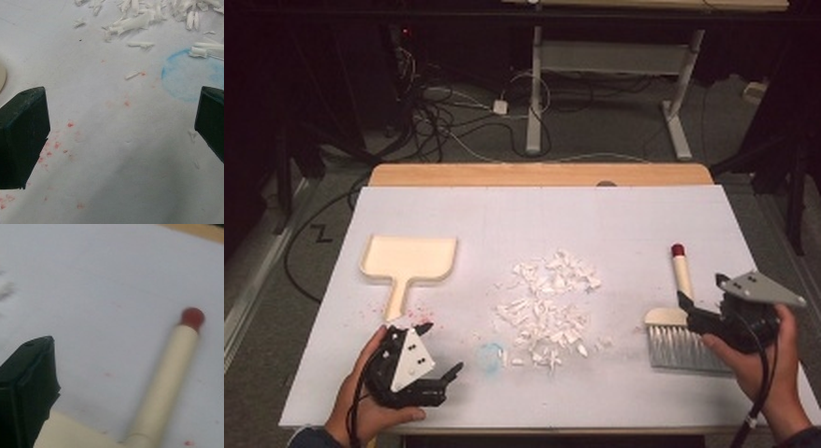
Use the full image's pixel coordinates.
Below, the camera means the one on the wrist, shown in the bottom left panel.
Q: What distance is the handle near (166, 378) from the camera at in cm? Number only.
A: 21.5
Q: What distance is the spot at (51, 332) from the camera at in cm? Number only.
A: 23.4
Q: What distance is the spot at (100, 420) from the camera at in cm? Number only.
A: 18.7
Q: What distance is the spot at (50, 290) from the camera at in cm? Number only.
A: 26.8
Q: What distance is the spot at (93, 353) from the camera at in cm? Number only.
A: 22.5
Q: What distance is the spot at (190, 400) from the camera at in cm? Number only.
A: 20.7
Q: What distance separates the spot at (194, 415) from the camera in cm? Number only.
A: 19.9
